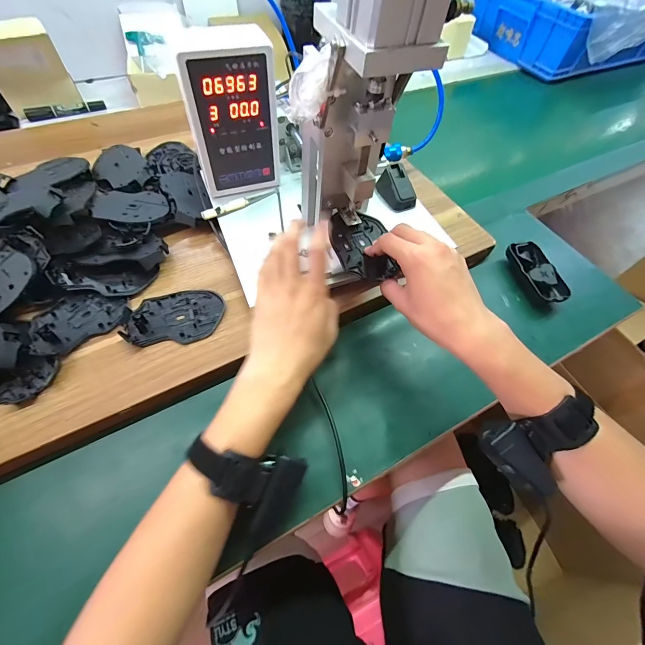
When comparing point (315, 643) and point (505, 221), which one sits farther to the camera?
point (505, 221)

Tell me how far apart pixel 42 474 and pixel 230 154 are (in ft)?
1.387

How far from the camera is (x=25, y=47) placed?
1.788 feet

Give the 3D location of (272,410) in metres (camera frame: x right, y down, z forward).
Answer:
(-0.043, 0.076, 0.284)

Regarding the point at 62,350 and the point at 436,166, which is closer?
the point at 62,350

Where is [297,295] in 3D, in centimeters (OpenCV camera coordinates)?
(-2.4, -2.6, 31.6)

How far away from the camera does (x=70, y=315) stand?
0.388 m

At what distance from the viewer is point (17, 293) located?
376 millimetres

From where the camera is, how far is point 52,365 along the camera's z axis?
359 millimetres

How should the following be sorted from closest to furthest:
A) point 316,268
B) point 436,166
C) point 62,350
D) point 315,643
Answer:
point 316,268
point 62,350
point 315,643
point 436,166

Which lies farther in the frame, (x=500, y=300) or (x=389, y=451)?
(x=500, y=300)

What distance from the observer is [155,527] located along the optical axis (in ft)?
0.840

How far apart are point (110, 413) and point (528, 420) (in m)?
0.409

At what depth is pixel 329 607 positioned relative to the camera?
0.478 meters

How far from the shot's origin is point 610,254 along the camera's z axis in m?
1.020

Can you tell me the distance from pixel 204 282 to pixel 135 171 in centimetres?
23.0

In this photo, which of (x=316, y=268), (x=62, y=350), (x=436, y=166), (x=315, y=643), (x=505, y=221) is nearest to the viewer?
(x=316, y=268)

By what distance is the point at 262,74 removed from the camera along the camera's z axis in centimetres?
38.2

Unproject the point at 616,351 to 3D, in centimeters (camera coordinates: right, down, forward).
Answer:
(63.5, 6.2, 71.1)

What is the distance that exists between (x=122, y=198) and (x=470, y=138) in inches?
46.37

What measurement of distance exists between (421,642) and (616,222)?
1.135m

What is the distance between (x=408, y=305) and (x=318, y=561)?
438 mm

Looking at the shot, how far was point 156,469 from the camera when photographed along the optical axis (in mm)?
352
